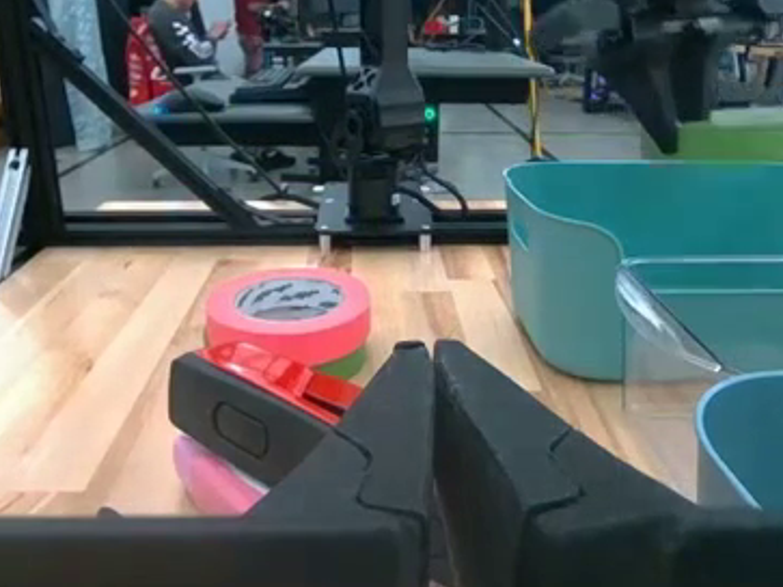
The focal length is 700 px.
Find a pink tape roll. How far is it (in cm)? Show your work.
Location: (290, 309)
Edges: (208, 316), (369, 316)
Size in pixels = 369 - 208 = 161 px
True size ≈ 11.2 cm
Distance = focal length × true size / size in pixels = 700 × 11.2 / 161 = 48.7 cm
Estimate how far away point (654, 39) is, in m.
0.46
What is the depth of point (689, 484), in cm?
39.0
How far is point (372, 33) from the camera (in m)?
0.70
